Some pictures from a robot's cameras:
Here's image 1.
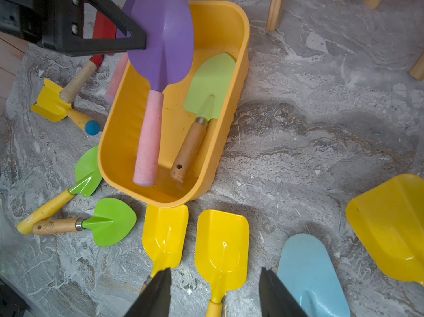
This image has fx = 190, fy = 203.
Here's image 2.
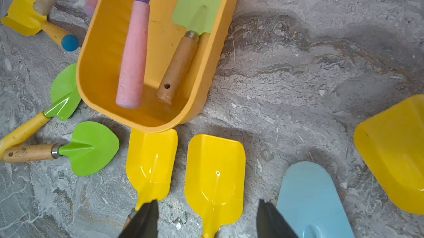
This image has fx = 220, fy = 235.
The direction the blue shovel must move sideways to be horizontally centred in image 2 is left.
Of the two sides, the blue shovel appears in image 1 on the right.
